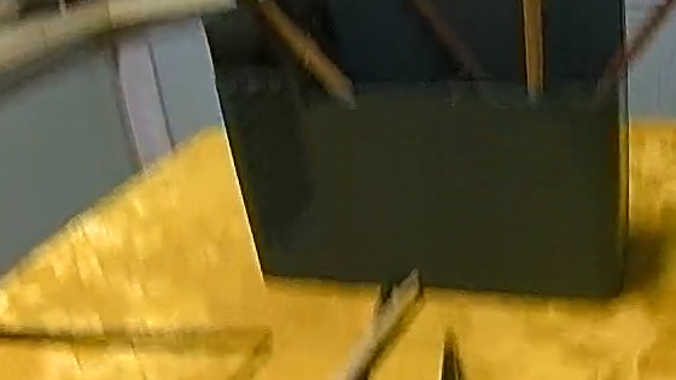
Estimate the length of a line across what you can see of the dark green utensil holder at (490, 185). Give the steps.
Real span ≈ 13.5 cm
Edges: (414, 14), (419, 272)
Span in the image = sqrt((419 - 414)^2 + (272 - 14)^2) = 258 px
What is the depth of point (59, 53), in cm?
104.1
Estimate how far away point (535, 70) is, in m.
0.317
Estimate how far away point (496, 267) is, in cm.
38.0
